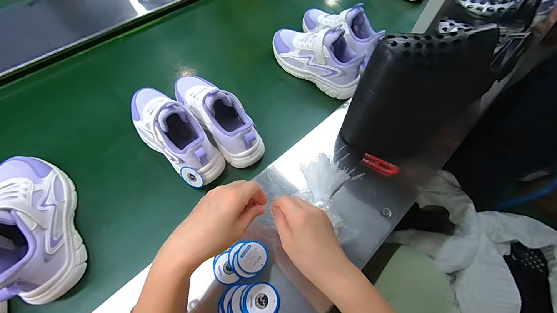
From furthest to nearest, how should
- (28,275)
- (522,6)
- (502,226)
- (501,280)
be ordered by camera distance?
(502,226) > (501,280) > (522,6) > (28,275)

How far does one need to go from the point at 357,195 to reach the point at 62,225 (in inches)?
19.54

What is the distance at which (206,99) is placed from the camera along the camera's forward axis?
1.386 feet

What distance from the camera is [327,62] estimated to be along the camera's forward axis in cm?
53.1

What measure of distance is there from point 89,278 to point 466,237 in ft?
3.551

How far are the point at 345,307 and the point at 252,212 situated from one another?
0.148 meters

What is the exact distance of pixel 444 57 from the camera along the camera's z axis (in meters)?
0.338

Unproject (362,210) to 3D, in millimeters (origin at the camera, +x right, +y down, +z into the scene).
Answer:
(151, 97, 433)

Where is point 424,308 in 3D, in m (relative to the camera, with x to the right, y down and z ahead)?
(0.249, 0.259, 0.409)

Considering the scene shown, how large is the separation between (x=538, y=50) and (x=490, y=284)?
4.136 ft

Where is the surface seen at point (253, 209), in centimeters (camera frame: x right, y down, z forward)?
(-3.2, 6.9, 31.4)

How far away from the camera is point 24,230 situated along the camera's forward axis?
33.0 cm

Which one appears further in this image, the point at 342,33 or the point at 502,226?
the point at 502,226

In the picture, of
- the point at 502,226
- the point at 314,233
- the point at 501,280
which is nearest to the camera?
the point at 314,233

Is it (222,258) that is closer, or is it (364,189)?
(222,258)

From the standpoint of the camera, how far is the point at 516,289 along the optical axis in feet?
2.539

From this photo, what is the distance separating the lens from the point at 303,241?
0.275 metres

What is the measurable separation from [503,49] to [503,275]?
0.818 metres

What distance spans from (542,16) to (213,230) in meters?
0.997

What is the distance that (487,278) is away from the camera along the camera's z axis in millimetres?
816

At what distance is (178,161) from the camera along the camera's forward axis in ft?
1.371

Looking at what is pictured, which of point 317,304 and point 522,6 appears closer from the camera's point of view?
point 317,304

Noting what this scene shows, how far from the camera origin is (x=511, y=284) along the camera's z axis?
785 mm
